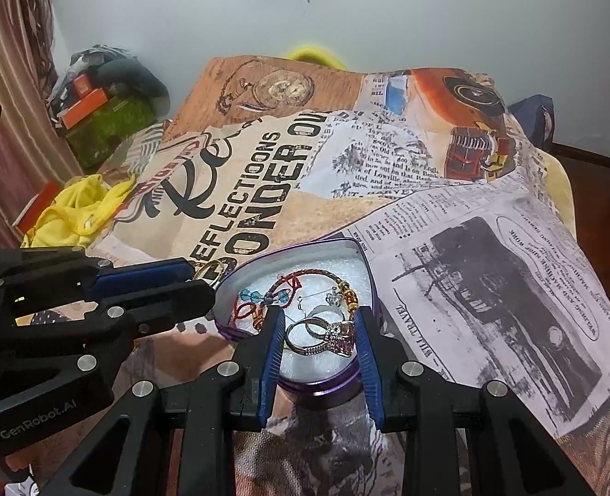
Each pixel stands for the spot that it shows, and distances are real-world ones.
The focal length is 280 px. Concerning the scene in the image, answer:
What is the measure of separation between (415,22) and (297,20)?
1.763 ft

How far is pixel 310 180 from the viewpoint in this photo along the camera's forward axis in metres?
0.276

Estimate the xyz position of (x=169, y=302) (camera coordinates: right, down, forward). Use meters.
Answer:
(-0.056, 0.023, 0.107)

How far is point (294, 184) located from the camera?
27.8 cm

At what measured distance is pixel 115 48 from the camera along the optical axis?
108.3 centimetres

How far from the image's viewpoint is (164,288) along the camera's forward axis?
0.358ft

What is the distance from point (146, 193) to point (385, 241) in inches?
10.49

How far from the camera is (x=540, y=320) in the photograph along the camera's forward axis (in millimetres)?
133

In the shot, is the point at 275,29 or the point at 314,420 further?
the point at 275,29

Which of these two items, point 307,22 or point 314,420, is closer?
point 314,420

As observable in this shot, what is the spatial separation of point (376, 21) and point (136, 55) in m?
1.369

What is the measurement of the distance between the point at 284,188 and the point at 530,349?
252 mm

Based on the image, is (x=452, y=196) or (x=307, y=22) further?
(x=307, y=22)

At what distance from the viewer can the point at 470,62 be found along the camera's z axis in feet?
3.132

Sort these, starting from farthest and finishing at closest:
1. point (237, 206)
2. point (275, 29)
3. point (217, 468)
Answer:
1. point (275, 29)
2. point (237, 206)
3. point (217, 468)

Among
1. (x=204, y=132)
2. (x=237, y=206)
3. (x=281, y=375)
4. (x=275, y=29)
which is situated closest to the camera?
(x=281, y=375)

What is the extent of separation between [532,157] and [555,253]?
0.266 m

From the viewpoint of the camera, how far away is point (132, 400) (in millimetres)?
60

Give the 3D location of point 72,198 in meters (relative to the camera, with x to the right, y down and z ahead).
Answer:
(-0.557, -0.115, 0.503)

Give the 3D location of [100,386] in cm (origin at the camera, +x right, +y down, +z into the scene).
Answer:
(-6.2, 4.2, 6.2)

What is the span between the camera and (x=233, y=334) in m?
0.148

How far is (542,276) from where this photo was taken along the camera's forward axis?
0.155 meters

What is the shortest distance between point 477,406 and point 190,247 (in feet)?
0.830
